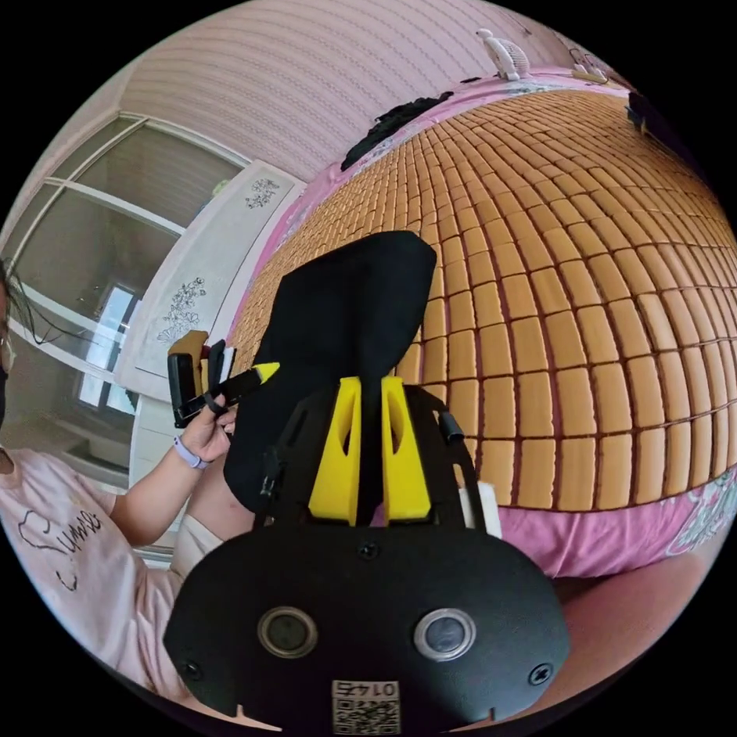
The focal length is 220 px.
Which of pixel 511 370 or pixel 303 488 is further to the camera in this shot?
pixel 511 370

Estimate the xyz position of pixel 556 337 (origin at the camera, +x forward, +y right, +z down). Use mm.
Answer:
(114, 125, -22)

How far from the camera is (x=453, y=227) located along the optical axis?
215 mm

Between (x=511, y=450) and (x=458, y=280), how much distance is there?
0.151 m

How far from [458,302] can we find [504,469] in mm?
138

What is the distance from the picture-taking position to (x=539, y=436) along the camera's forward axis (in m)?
0.105

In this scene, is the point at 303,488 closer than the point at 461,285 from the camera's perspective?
Yes

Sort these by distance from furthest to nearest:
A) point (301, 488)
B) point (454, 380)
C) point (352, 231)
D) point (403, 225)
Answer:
point (352, 231)
point (403, 225)
point (454, 380)
point (301, 488)

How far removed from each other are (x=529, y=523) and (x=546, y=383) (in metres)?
0.087

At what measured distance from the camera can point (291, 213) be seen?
1258 millimetres

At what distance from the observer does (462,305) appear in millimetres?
175

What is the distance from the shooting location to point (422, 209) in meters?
0.275

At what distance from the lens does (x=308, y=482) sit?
0.209 feet

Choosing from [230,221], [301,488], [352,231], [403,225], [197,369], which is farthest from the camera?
[230,221]

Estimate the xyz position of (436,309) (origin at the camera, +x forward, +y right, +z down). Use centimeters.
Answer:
(19.3, 6.2, -5.5)

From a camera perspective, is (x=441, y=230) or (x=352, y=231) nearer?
(x=441, y=230)

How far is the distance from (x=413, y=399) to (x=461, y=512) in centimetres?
5.4

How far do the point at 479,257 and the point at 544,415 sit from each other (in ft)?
0.501

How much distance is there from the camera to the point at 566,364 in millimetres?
105

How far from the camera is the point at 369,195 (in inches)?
17.50

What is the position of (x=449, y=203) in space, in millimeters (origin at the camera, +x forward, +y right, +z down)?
(238, 109, -223)

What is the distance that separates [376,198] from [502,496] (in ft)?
1.818

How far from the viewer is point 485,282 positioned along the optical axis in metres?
0.167
